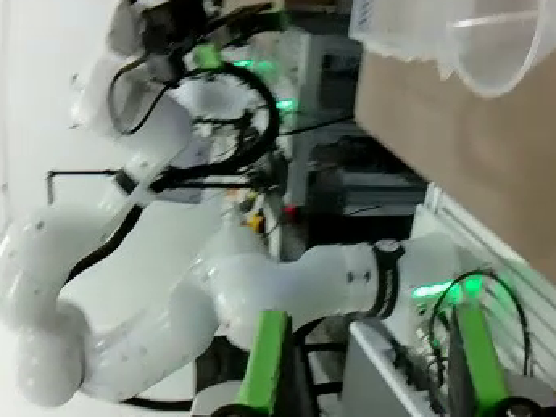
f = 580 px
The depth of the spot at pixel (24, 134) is 427 centimeters.
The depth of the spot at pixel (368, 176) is 232 centimeters.
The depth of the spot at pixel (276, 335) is 13 centimeters.
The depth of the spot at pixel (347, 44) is 190 centimeters.
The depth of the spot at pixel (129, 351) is 82 centimeters.
